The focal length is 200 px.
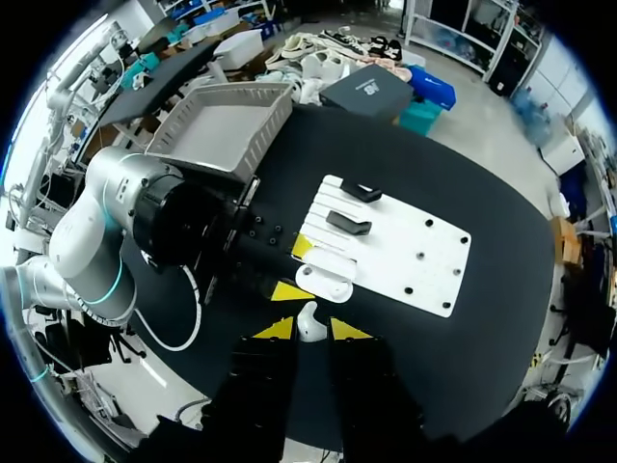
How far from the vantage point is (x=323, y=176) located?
35.9 cm

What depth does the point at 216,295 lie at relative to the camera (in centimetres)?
34.0

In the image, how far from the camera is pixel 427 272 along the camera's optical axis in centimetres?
29.7

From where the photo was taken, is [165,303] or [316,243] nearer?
[316,243]

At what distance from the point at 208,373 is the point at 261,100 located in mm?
632

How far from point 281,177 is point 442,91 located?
120.6 centimetres

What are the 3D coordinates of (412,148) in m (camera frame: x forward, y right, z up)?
(0.351, 0.204, 0.194)

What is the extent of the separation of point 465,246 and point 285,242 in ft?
1.056

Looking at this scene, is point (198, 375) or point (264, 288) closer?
point (264, 288)

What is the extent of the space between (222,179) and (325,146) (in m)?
0.225

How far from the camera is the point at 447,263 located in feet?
0.967

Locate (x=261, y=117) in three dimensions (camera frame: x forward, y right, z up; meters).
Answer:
(0.414, -0.123, 0.302)

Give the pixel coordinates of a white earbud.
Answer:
[308, 322]

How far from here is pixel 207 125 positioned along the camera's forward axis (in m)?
0.436

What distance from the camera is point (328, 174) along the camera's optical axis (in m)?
0.359

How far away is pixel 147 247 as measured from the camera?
11.0cm

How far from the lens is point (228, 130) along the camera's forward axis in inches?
16.51

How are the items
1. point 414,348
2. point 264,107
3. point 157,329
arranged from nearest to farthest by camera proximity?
point 414,348, point 157,329, point 264,107
